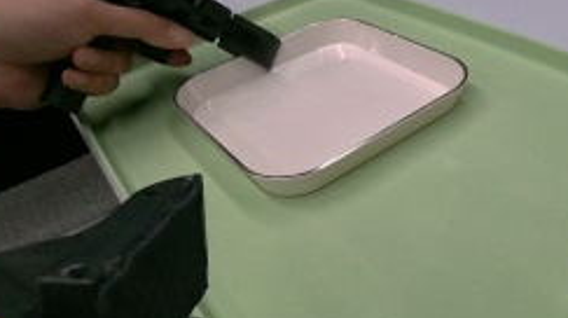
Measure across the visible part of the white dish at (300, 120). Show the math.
Actual size ~ 14.9 cm
Edges: (223, 149), (426, 47)
Apparent size = sqrt((426 - 223)**2 + (149 - 47)**2) = 227 px
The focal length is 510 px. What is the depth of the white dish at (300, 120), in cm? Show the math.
Distance = focal length * actual size / apparent size = 510 * 14.9 / 227 = 33.5 cm
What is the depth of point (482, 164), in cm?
26.6
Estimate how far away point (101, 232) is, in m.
0.072
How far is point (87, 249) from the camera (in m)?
0.068
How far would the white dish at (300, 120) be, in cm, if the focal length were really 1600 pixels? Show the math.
Distance = focal length * actual size / apparent size = 1600 * 14.9 / 227 = 105.0 cm
